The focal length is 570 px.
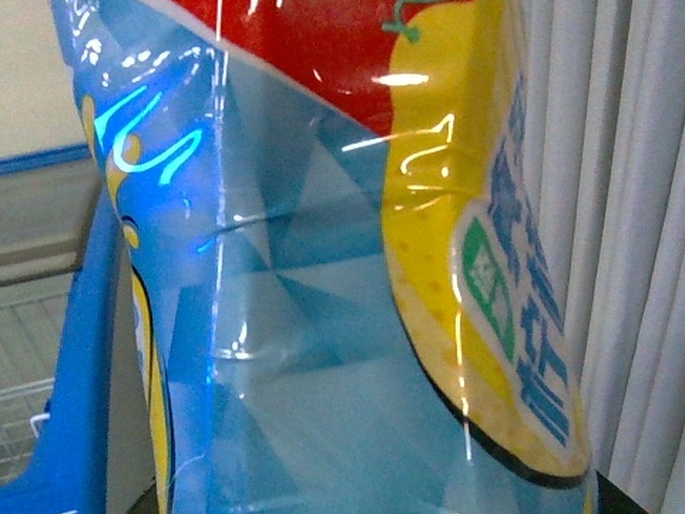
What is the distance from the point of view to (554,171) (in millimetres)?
504

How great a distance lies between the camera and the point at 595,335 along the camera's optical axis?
0.497 meters

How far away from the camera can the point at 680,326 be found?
1.344ft

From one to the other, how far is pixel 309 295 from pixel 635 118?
402mm

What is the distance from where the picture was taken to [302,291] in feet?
0.205

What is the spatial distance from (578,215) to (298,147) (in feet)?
1.582

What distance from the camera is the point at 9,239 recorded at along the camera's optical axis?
62.4cm

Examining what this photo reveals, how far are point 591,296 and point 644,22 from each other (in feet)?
0.751

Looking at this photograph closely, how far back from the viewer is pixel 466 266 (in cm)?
6.3

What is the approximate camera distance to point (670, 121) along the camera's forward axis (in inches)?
15.03

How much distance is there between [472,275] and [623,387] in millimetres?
498

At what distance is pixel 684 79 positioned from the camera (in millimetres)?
367

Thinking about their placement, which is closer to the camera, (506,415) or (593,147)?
(506,415)

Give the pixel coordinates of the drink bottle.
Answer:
(335, 368)

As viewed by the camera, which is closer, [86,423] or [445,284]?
[445,284]

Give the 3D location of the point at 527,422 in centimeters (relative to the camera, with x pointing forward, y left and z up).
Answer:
(6.3, -2.1, -1.9)

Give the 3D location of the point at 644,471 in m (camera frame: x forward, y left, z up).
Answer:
(0.486, -0.261, -0.186)
